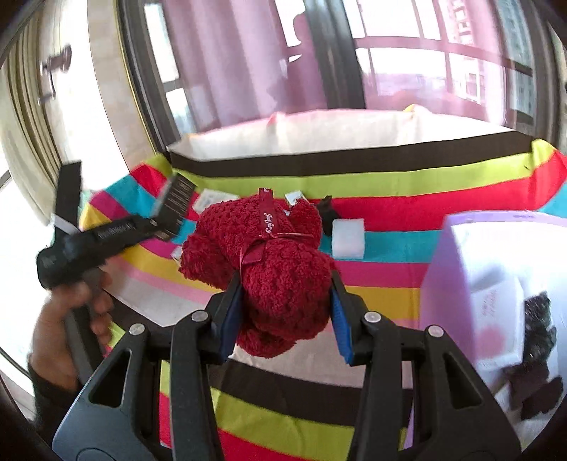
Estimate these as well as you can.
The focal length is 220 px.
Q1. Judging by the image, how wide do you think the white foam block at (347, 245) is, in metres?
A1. About 0.045 m

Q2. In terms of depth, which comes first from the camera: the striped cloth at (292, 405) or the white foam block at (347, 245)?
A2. The striped cloth

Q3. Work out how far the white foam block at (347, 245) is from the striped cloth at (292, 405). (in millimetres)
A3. About 209 mm

